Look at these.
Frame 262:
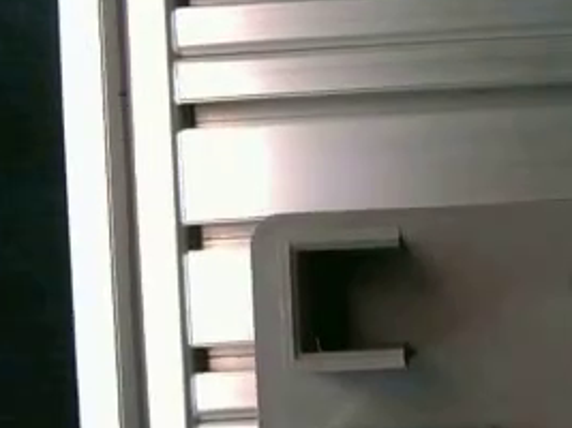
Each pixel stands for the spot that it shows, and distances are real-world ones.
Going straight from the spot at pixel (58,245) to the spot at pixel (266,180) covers 95.2 cm.
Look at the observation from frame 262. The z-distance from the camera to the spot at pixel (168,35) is 29.3 cm.
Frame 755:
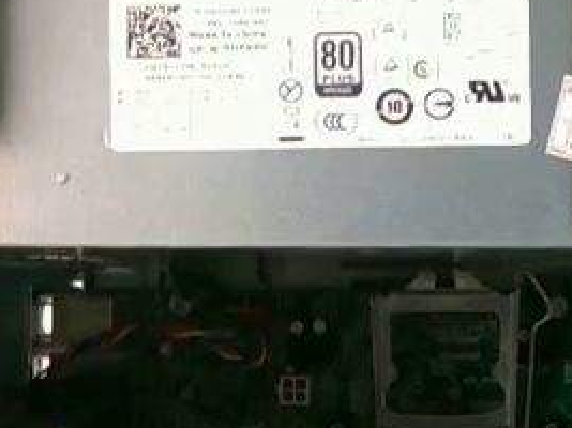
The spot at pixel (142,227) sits 16.4 cm from the camera.
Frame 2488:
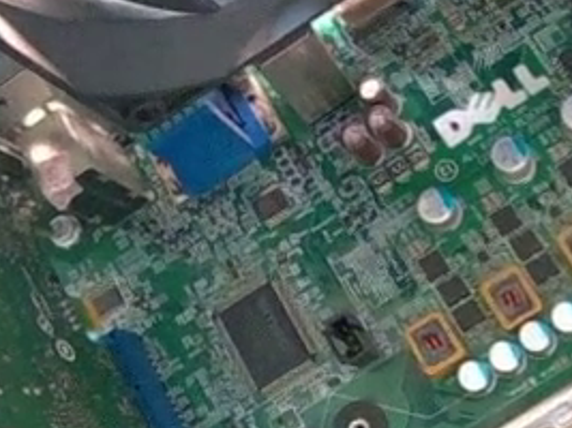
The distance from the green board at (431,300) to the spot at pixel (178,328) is 6.1 cm.
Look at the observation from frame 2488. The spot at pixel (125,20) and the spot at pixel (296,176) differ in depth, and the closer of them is the spot at pixel (125,20).
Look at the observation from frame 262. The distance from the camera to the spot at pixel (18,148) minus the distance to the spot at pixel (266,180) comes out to 92.6 cm.
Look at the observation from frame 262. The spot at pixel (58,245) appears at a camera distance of 118.6 cm.
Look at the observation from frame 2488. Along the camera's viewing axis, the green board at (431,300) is 18.5 cm out.
